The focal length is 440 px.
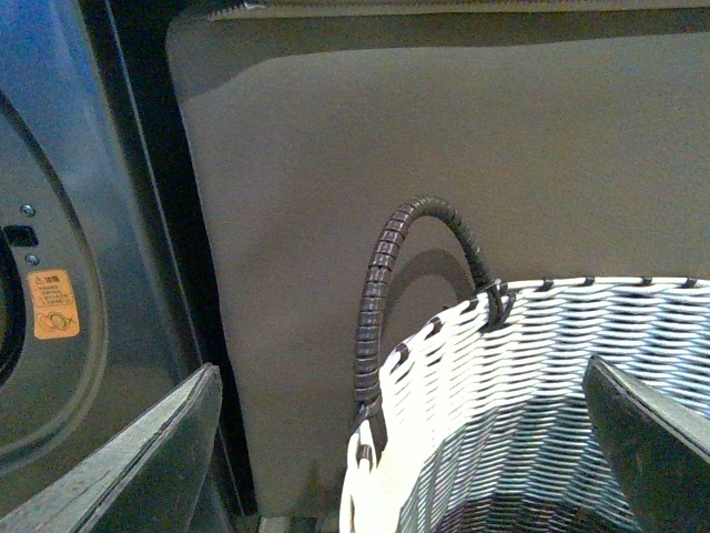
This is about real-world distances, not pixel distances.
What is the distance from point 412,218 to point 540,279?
15.5cm

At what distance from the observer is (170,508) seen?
0.077 m

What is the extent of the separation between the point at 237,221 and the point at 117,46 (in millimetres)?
122

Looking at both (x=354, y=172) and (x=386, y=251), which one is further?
(x=354, y=172)

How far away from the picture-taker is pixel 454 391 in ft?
1.008

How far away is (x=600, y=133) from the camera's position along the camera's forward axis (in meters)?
0.270

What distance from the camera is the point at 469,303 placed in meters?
0.278

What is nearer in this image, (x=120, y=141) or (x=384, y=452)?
(x=384, y=452)

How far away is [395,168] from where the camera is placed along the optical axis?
0.284m

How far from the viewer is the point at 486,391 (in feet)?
1.118

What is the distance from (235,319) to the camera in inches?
13.97

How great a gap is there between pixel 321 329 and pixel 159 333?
12.2 centimetres

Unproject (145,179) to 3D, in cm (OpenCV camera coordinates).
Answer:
(-13.6, -6.0, 28.4)

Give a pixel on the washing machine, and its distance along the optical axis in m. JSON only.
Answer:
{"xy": [66, 166], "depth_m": 0.266}

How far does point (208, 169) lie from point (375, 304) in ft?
0.538

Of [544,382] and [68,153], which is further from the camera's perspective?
[544,382]

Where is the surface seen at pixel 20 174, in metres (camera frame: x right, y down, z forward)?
(-0.209, -0.060, 0.272)

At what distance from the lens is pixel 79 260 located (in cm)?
30.3

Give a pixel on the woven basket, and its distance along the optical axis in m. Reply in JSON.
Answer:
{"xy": [555, 333], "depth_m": 0.329}
